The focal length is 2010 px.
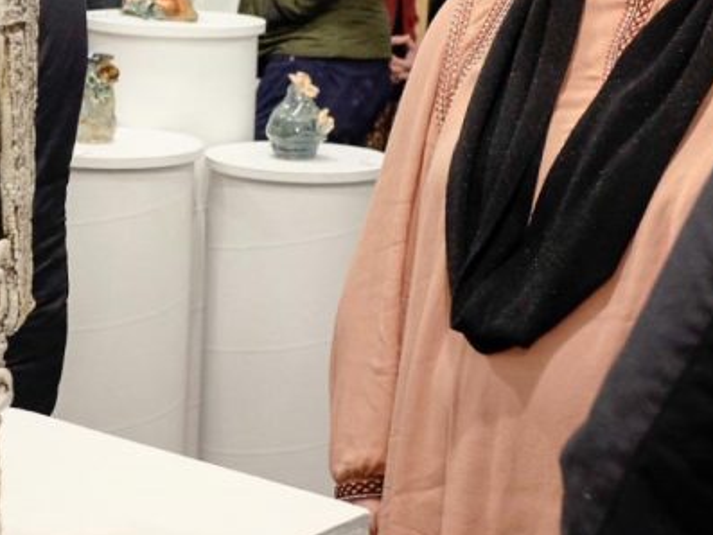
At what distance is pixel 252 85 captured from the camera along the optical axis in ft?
15.5

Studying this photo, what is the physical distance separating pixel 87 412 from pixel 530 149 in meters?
2.20

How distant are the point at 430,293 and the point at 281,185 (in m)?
2.08

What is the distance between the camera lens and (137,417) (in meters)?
4.23

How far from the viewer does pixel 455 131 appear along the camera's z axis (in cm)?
225

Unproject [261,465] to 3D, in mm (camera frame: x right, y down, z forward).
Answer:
(-208, 432, 4382)

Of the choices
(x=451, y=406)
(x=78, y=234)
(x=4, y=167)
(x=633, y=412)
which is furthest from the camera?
(x=78, y=234)

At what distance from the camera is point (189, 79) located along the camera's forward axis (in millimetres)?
4572

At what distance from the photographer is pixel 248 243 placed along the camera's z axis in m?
4.31

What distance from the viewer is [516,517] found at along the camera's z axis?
85.7 inches

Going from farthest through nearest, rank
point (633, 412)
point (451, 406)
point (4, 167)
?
point (451, 406) → point (4, 167) → point (633, 412)

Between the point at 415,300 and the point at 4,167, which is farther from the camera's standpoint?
the point at 415,300

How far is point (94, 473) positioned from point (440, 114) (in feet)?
1.85

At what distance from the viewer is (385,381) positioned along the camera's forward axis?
7.59 feet

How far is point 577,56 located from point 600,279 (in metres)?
0.27

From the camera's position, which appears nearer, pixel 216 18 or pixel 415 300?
pixel 415 300

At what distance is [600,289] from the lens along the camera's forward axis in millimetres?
2129

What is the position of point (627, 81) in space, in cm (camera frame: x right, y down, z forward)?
(29, -20, 215)

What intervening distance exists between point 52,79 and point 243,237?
2053mm

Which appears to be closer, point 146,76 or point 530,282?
point 530,282

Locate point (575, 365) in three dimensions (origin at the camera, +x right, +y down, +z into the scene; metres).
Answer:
(0.23, 0.10, 2.13)

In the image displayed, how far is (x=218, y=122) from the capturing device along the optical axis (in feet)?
15.2

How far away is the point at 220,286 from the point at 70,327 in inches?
14.1
